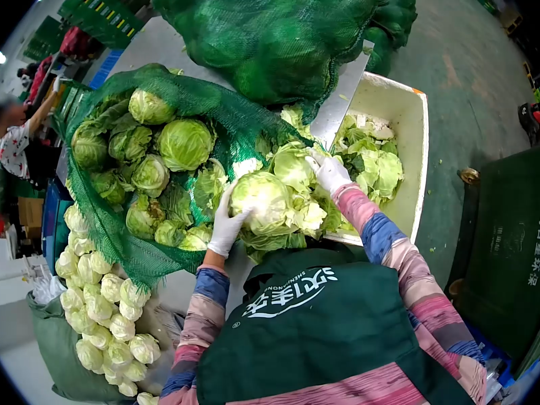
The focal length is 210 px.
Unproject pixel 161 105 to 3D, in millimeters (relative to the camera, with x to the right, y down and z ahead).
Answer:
(-267, -238, 417)

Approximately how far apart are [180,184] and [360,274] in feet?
1.933

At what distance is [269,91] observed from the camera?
47.5 cm

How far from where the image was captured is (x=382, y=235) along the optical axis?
324 mm

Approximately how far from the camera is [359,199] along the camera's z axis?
0.386 m

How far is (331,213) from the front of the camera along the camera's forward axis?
65.5 centimetres

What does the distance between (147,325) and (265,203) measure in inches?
28.87

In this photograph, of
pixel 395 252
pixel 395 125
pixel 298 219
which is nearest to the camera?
pixel 395 252

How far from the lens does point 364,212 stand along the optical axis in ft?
1.195

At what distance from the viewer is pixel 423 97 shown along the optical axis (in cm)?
59.3

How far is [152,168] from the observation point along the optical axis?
0.526 m

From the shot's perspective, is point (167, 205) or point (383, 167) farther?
point (383, 167)

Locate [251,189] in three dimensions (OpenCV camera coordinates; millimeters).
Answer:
(-40, -28, 442)

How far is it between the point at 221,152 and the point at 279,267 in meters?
0.380

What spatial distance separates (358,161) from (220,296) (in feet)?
2.093

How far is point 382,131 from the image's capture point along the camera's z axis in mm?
944

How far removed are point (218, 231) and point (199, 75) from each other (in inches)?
24.66

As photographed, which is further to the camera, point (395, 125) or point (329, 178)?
point (395, 125)

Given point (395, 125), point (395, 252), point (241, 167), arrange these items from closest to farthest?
point (395, 252) < point (241, 167) < point (395, 125)

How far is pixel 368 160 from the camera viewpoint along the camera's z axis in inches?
28.17

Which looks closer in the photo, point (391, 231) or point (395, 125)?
point (391, 231)

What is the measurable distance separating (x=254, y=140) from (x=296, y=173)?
15.8cm

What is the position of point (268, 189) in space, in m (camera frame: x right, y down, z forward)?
(-0.004, -0.028, 0.450)
